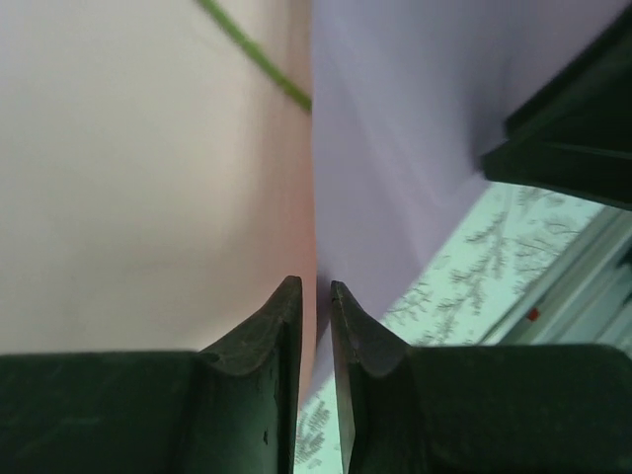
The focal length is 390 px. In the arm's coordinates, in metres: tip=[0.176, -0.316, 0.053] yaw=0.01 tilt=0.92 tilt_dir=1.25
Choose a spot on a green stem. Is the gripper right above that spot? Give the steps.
Green stem: at (249, 46)
Where the gripper would land: (283, 275)
Error right in the picture ~ -0.018 m
Error up in the picture ~ 0.104 m
Picture right, in the arm's axes = (cos(yaw), sin(yaw)) = (cos(0.01), sin(0.01)) = (1.000, 0.010)
Picture up, in the arm's axes = (-sin(yaw), cos(yaw)) = (-0.010, 1.000)
Move = error right * picture right + error up * picture up = -0.018 * (1.000, 0.010) + 0.104 * (-0.010, 1.000) = (-0.019, 0.104) m
Target = tip + move = (0.176, -0.316) + (-0.019, 0.104) = (0.157, -0.212) m
Distance to move = sqrt((-0.019)**2 + 0.104**2) = 0.106 m
Lined up (within 0.02 m)? 0.106 >= 0.02, so no
